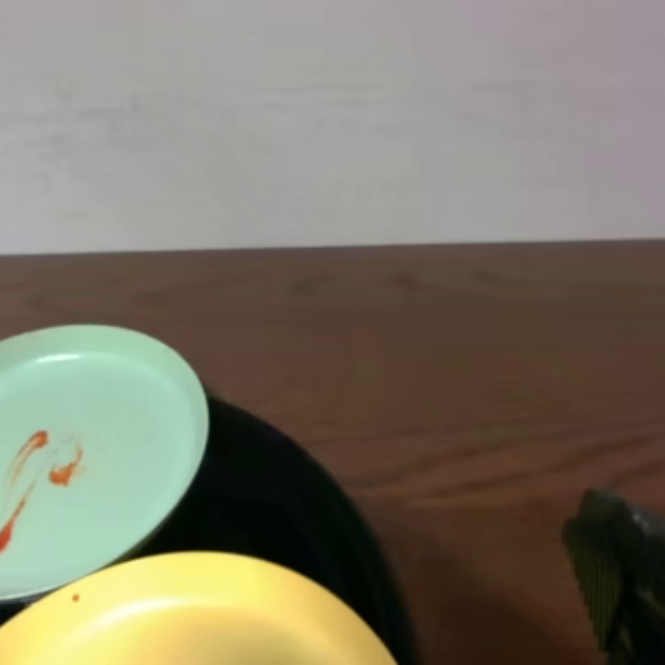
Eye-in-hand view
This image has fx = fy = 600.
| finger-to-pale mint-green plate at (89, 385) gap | 29.4cm |
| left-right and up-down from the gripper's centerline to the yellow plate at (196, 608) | 2.7cm left, 14.3cm down |
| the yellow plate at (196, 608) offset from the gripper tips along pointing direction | 11.0cm |
